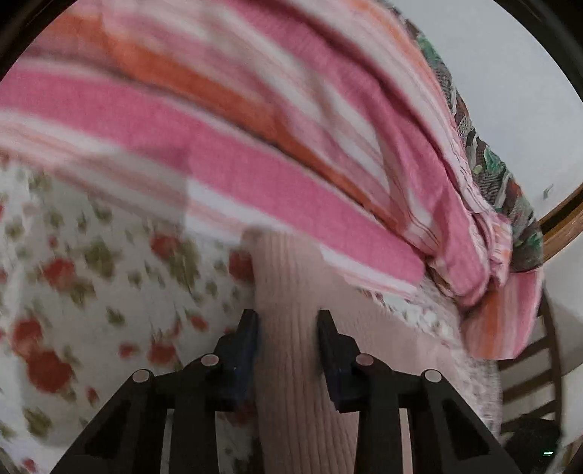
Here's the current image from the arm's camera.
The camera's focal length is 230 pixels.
<question>Distance from the surface at [418, 242] to the surface at [192, 251]? (Unit: cm) Leave out the unit.</question>
<answer>29.6</answer>
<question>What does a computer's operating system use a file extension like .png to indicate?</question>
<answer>The type of file</answer>
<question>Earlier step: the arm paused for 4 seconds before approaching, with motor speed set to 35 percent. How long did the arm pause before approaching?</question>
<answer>The arm paused for 4 seconds.</answer>
<question>Distance between the surface at [426, 129] and the garment near [289, 372] please
(Unit: cm) Leave out the unit.</question>
<answer>23.2</answer>
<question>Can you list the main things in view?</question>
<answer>Striped cloth, patterned fabric, plain pinkish-beige cloth, black gripper fingers</answer>
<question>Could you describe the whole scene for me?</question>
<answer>A black two-fingered gripper reaches toward a peak of plain pinkish-beige cloth. Behind it are a pale fabric printed with red and green shapes and a bunched cloth with pink, orange and white stripes. Part of the room shows at the right edge.</answer>
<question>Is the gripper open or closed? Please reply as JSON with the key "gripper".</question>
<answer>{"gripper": "open"}</answer>
<question>i need the depth for the surface at [170, 81]
(Unit: cm) Leave out the unit.</question>
<answer>13.8</answer>
<question>For this image, determine the depth of the garment near [289, 372]. (Unit: cm) Leave out the unit.</question>
<answer>9.0</answer>
